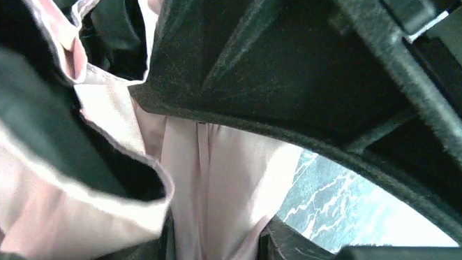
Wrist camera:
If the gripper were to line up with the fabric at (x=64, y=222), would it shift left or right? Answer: Left.
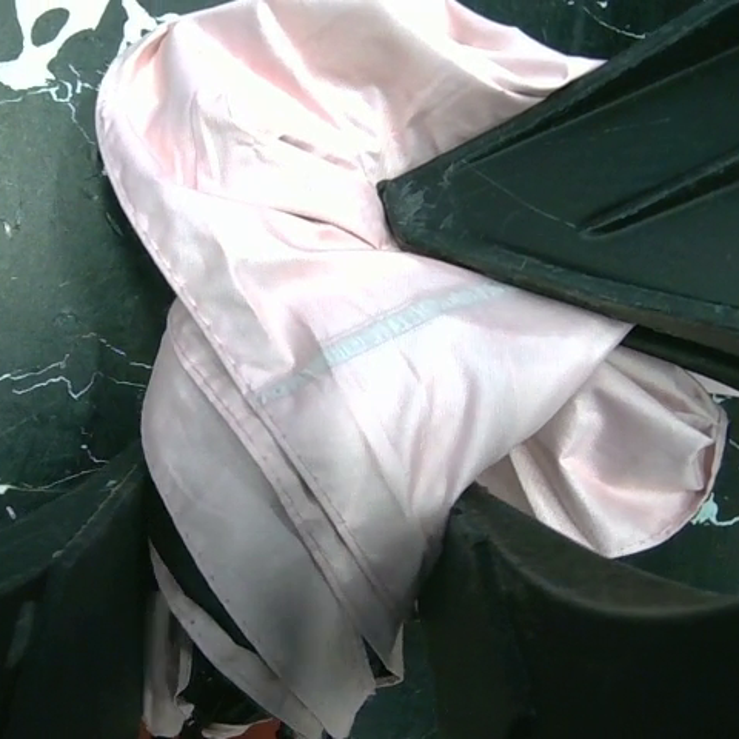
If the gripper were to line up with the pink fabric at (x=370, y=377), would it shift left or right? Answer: Right.
